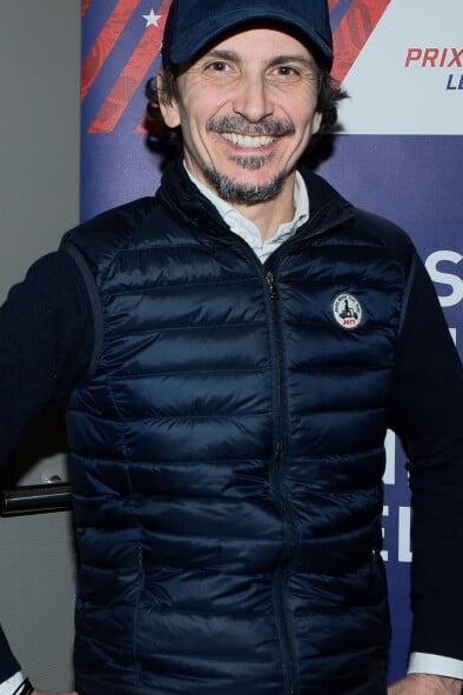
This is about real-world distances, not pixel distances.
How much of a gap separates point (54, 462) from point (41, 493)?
152mm

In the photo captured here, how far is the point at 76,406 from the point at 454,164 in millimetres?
820

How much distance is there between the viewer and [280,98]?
58.5 inches

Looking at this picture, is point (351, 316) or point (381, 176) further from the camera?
point (381, 176)

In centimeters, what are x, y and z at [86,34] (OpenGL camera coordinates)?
(-25, 54, -184)

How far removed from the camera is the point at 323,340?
57.1 inches

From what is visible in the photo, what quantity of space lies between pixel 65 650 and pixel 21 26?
130 cm

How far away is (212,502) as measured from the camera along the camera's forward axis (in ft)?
4.54

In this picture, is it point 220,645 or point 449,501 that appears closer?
point 220,645

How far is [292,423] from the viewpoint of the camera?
1.41 metres

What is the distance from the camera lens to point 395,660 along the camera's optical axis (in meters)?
1.90

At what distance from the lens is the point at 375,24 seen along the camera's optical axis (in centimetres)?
184

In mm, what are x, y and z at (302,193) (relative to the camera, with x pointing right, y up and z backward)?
(106, 230, -1593)

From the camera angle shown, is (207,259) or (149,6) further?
(149,6)

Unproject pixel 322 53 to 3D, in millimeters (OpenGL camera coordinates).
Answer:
(129, 415, -1508)

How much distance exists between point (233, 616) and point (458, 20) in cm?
109

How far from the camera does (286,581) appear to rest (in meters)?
1.39

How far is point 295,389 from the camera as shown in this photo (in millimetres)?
1419

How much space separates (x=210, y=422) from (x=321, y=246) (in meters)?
0.31

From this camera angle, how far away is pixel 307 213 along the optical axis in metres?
1.55

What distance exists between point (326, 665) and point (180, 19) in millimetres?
901
